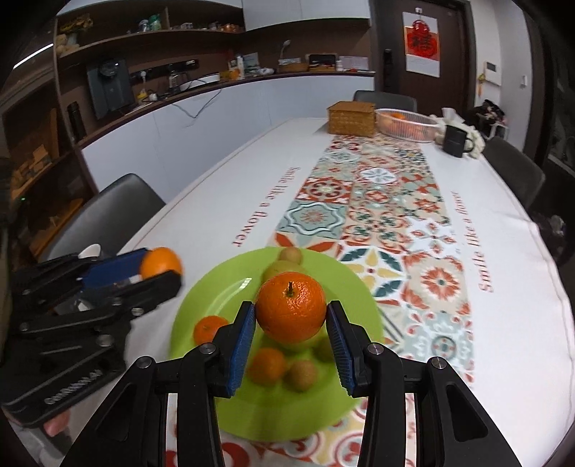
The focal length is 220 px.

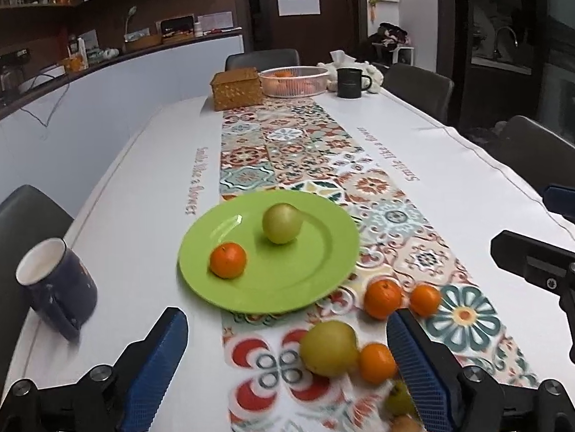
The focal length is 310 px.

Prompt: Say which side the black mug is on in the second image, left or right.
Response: left

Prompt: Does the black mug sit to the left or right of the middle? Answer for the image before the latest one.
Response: right

